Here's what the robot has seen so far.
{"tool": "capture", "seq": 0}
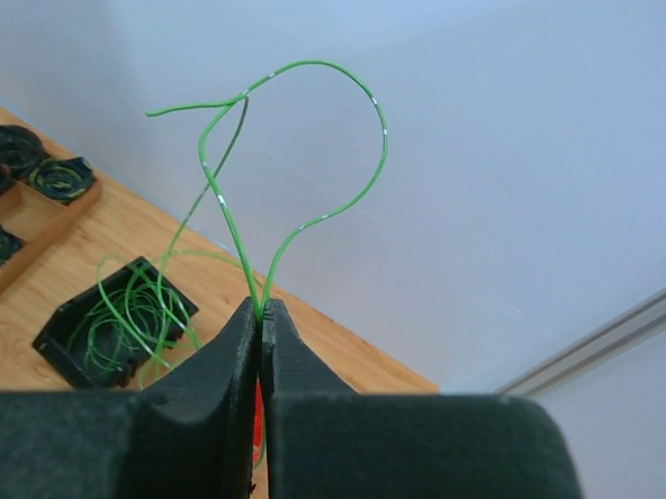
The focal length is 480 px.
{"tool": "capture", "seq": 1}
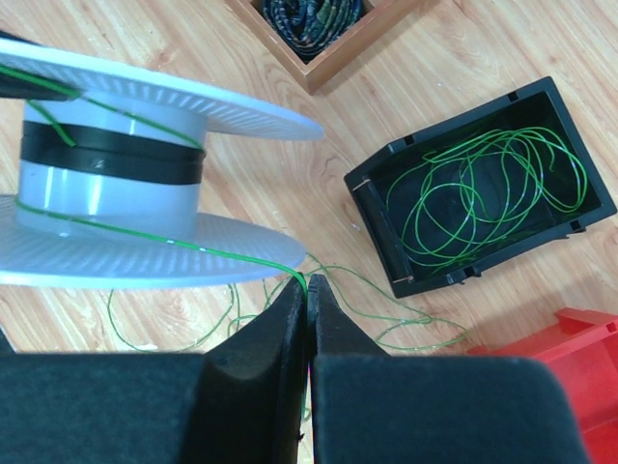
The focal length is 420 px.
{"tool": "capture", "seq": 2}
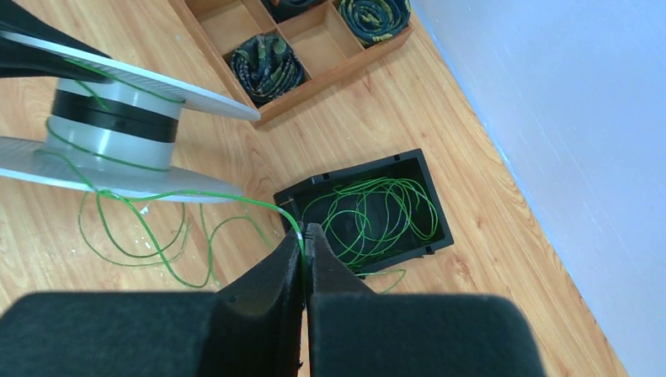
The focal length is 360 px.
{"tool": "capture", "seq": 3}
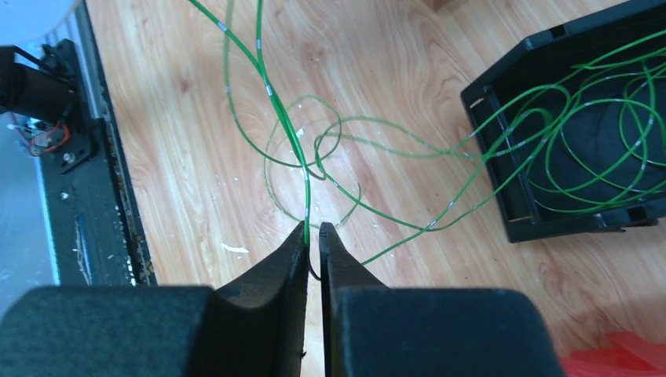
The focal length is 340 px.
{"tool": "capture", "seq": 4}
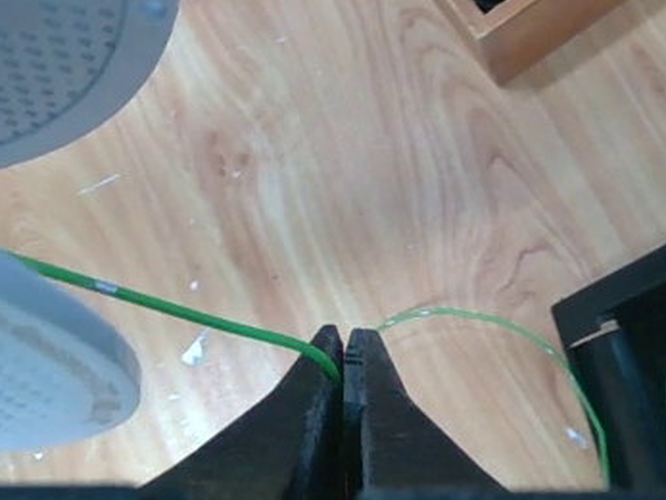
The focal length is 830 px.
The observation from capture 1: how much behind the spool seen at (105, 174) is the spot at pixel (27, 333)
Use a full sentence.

The spot at pixel (27, 333) is more remote from the camera than the spool seen at (105, 174) by 25.3 centimeters.

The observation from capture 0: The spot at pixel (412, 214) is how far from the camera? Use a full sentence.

The spot at pixel (412, 214) has a depth from the camera of 69.3 centimeters.

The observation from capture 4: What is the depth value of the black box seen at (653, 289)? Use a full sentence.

The estimated depth of the black box seen at (653, 289) from the camera is 23.4 centimeters.

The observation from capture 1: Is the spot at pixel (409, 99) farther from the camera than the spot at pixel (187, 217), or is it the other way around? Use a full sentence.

Of the two, the spot at pixel (409, 99) and the spot at pixel (187, 217), the farther is the spot at pixel (409, 99).

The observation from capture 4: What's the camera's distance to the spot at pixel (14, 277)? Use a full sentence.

The spot at pixel (14, 277) has a depth from the camera of 7.6 centimeters.

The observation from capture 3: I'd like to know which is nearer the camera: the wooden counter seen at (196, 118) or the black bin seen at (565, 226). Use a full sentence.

Comparing the wooden counter seen at (196, 118) with the black bin seen at (565, 226), the nearer to the camera is the black bin.

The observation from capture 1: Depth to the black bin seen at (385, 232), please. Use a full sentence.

The black bin seen at (385, 232) appears at a camera distance of 35.9 centimeters.

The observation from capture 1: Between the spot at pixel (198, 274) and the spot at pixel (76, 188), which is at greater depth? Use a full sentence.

Comparing the spot at pixel (198, 274) with the spot at pixel (76, 188), the object at greater depth is the spot at pixel (76, 188).

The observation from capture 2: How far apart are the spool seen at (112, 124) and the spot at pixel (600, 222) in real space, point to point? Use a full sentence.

As the crow flies, the spool seen at (112, 124) to the spot at pixel (600, 222) is 54.4 centimeters.

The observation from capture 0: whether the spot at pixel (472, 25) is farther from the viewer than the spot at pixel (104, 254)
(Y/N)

N

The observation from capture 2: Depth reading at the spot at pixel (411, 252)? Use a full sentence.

From the lens, the spot at pixel (411, 252) is about 41.2 centimeters away.

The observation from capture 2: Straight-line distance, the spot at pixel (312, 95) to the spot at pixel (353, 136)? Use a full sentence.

The direct distance between the spot at pixel (312, 95) and the spot at pixel (353, 136) works out to 7.8 centimeters.

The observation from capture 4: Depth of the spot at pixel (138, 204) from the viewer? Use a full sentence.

The spot at pixel (138, 204) appears at a camera distance of 37.8 centimeters.

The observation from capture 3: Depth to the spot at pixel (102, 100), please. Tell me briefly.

The spot at pixel (102, 100) sits 46.1 centimeters from the camera.

